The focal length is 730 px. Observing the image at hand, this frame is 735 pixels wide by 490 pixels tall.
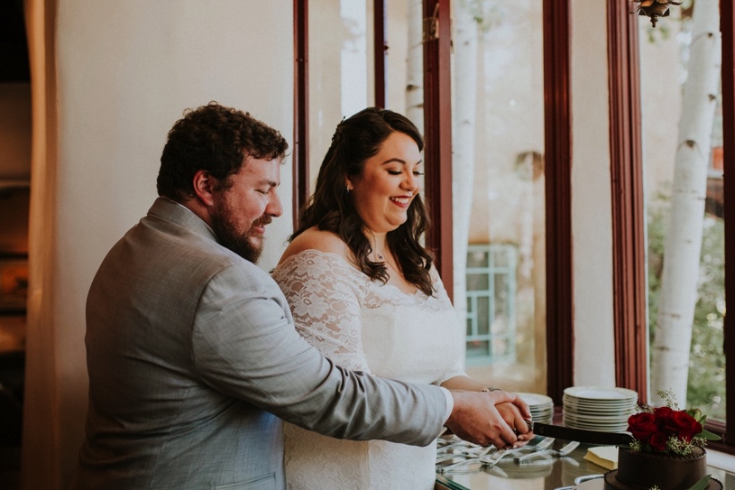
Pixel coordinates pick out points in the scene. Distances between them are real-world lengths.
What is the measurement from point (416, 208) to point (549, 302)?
2.71 ft

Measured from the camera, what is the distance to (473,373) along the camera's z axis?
3500 mm

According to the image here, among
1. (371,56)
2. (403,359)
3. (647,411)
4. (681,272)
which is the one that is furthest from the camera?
(371,56)

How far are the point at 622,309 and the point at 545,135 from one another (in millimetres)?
694

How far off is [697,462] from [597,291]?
49.9 inches

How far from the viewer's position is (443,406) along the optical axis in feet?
5.10

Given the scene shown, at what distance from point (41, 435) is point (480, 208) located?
2.09m

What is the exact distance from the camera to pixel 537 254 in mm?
3209

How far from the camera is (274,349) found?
1.37m

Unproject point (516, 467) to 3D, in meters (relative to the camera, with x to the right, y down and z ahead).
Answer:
(0.40, 0.59, 1.92)

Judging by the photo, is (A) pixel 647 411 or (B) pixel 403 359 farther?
(B) pixel 403 359

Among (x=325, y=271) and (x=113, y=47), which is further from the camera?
(x=113, y=47)

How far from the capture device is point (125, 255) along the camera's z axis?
1480 mm

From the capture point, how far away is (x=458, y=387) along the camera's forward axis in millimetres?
1967

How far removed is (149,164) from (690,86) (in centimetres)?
182

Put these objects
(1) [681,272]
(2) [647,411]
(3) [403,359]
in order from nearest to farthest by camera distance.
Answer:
(2) [647,411] < (3) [403,359] < (1) [681,272]

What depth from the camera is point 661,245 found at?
8.16ft

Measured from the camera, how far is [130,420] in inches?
56.0

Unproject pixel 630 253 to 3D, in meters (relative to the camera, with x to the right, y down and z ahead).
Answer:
(0.91, 0.03, 2.50)

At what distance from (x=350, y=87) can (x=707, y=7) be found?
1.43 m

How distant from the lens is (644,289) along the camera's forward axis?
249 centimetres

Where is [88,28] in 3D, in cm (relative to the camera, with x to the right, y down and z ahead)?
(-92, -72, 245)

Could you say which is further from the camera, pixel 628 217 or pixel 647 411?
pixel 628 217
